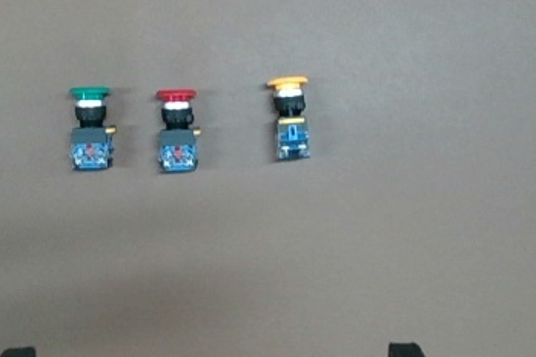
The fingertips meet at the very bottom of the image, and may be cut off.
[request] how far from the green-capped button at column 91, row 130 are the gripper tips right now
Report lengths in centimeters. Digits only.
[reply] 42.0
